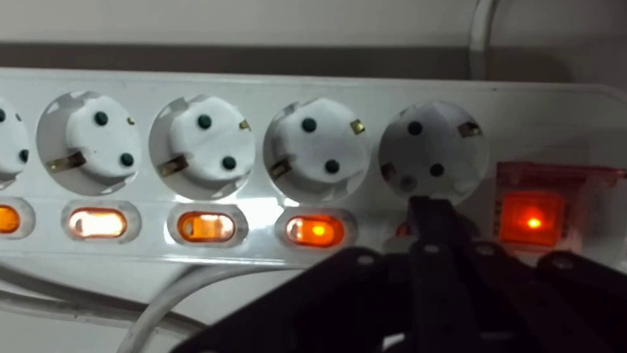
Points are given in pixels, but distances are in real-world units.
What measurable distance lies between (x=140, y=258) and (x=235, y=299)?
5.9 cm

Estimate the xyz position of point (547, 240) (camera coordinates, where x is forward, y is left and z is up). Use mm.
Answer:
(173, -88, -24)

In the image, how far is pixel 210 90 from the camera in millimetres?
173

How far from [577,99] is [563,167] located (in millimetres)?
24

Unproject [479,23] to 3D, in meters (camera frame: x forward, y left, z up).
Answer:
(0.204, -0.073, 0.067)

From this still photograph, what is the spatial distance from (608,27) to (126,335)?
10.54 inches

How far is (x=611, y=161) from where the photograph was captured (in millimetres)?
162

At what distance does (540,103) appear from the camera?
0.161 metres

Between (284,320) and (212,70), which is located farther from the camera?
(212,70)

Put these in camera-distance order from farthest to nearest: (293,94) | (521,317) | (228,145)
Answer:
(228,145), (293,94), (521,317)

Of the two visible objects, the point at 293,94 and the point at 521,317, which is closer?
the point at 521,317

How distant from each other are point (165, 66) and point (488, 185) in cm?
14.9

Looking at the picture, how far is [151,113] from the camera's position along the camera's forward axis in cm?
17.7

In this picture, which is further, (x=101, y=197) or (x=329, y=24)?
(x=329, y=24)

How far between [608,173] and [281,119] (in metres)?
0.119

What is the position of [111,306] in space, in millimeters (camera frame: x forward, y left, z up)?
(241, 99, -64)

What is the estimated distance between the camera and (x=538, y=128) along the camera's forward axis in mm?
163

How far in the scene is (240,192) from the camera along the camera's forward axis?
18.1 centimetres

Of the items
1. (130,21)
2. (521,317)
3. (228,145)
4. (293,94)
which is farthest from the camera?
(130,21)

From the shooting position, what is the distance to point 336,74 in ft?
0.705

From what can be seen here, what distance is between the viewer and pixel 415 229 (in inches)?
5.82

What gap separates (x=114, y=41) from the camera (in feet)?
0.714

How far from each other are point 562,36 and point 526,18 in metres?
0.019
